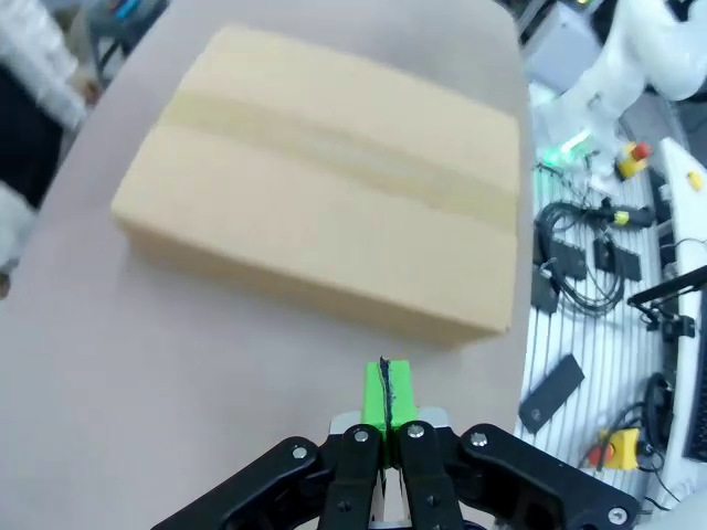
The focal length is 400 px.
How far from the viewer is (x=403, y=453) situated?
0.308 feet

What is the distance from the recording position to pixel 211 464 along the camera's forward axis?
0.339 meters

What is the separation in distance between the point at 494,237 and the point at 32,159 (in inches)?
25.32

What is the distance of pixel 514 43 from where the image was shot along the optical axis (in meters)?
0.636

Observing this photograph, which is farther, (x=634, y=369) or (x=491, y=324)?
(x=634, y=369)

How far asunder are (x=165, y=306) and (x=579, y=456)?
69.6 centimetres

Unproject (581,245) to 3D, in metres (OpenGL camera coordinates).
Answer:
(0.459, 0.046, -0.705)

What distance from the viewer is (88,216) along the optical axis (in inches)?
14.85

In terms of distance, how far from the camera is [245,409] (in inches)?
14.27

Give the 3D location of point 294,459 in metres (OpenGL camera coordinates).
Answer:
(-0.014, -0.049, -0.093)

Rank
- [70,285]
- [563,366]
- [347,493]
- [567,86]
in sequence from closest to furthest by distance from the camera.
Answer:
1. [347,493]
2. [70,285]
3. [563,366]
4. [567,86]

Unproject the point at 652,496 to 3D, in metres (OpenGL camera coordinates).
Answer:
(0.622, -0.469, -0.553)

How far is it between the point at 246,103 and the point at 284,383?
10.61 inches

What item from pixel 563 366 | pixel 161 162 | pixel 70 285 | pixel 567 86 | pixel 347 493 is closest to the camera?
pixel 347 493

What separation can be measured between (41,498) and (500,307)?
1.676 feet

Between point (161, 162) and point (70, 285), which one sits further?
point (70, 285)

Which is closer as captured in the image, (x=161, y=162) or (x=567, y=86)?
(x=161, y=162)

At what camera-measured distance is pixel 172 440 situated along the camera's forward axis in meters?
0.337

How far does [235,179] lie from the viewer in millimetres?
316

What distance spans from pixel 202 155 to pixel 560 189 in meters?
0.705

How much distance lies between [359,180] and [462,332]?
0.167 metres

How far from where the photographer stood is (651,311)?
626 mm

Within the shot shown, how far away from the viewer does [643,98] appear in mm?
2343
